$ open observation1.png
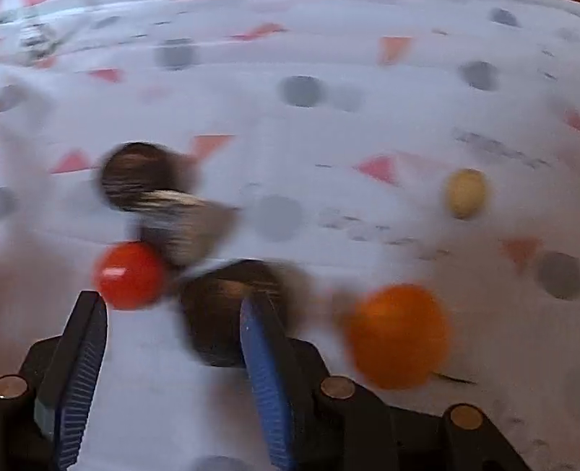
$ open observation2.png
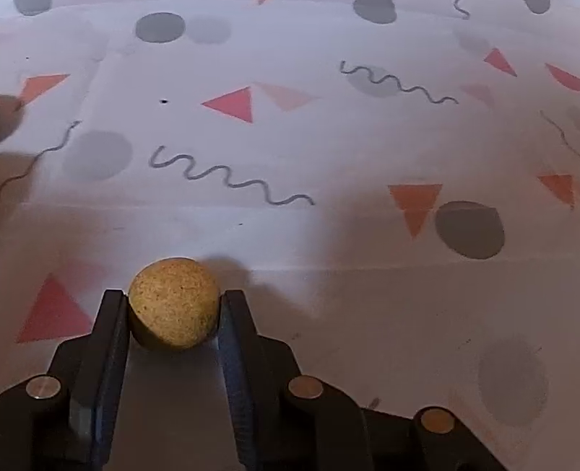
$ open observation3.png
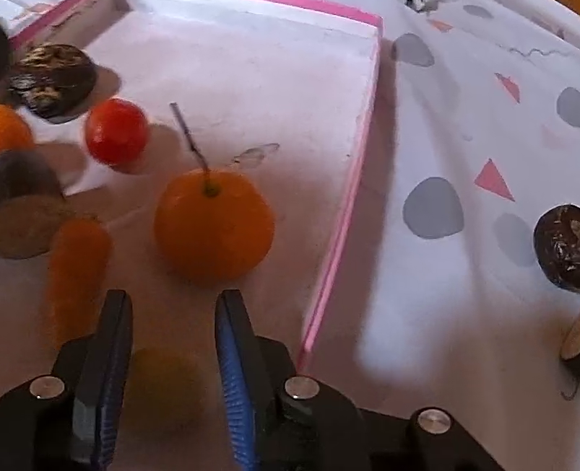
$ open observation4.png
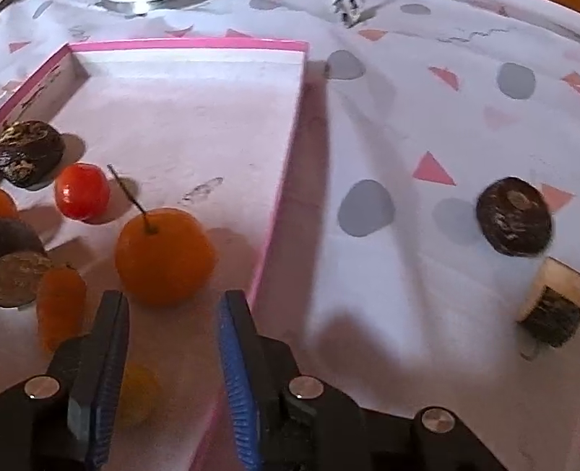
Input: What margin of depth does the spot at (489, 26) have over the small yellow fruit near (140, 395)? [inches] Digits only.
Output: 8.0
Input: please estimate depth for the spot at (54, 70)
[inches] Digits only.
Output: 10.9
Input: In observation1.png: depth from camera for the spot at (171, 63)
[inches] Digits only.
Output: 12.2
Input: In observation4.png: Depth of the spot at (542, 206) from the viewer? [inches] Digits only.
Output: 8.0
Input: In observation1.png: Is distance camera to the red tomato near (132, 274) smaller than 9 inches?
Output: yes
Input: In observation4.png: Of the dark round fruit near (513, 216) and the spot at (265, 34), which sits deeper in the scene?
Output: spot at (265, 34)
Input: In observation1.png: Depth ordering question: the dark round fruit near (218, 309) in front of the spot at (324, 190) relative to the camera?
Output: yes
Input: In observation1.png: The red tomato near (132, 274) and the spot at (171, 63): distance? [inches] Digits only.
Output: 7.9
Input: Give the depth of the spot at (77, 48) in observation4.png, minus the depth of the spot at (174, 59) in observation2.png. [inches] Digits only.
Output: 2.6
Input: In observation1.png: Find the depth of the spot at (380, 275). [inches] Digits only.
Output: 8.2
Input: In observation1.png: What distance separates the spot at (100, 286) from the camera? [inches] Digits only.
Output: 6.9
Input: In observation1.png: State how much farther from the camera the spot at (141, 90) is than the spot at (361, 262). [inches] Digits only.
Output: 3.3
